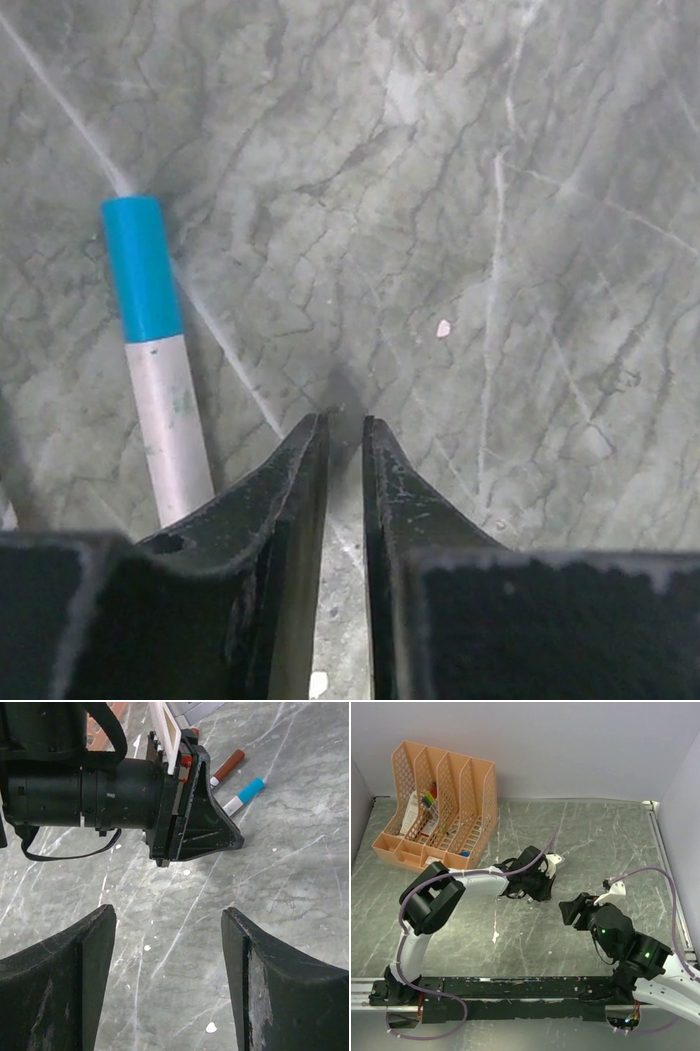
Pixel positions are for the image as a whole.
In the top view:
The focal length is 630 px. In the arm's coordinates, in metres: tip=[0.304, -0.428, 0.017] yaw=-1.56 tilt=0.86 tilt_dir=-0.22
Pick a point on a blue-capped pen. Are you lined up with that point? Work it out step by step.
Blue-capped pen: at (153, 358)
Spot straight below the gripper: (340, 422)
Offset right in the picture ≈ -0.043 m
Offset up in the picture ≈ 0.016 m
Picture right, in the arm's axes = (cos(yaw), sin(yaw)) = (cos(-1.56), sin(-1.56)) = (0.011, -1.000)
Picture up, in the arm's axes = (-sin(yaw), cos(yaw)) = (1.000, 0.011)
Move = offset right × picture right + offset up × picture up = -0.043 × (0.011, -1.000) + 0.016 × (1.000, 0.011) = (0.016, 0.043) m
Target = tip + move = (0.304, -0.428) + (0.016, 0.043) = (0.320, -0.385) m
Distance to move = √(0.016² + 0.043²) = 0.046 m
Lined up (within 0.02 m)? 0.046 ≥ 0.02, so no
